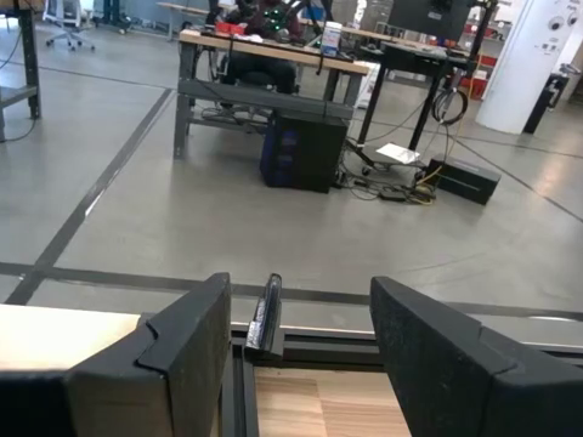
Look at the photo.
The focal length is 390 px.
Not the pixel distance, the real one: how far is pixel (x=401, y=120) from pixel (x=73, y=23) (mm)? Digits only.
3213
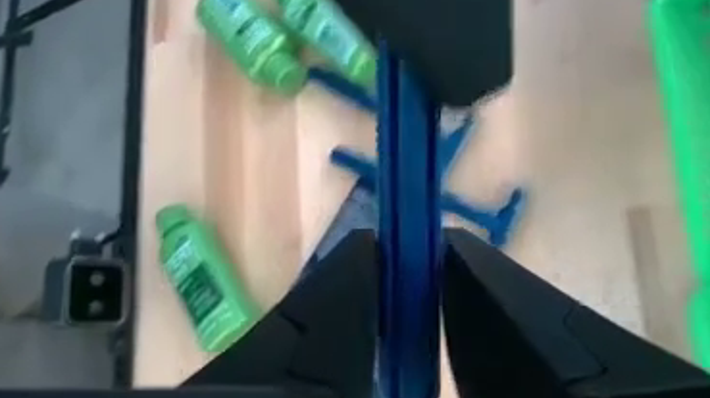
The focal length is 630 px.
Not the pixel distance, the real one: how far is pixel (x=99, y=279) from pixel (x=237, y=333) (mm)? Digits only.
110
